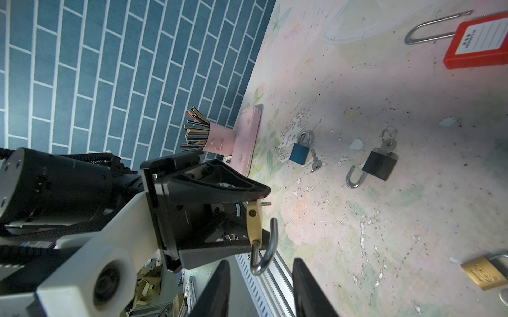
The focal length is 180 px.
Which side of the black padlock seen at (380, 166) is the blue padlock seen at (301, 153) on in the image, left or right? Format: JSON
Answer: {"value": "left"}
When the blue padlock seen at (301, 153) is moved over to the black padlock seen at (380, 166), does it end up farther from the camera or closer to it? Format: JSON
Answer: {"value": "closer"}
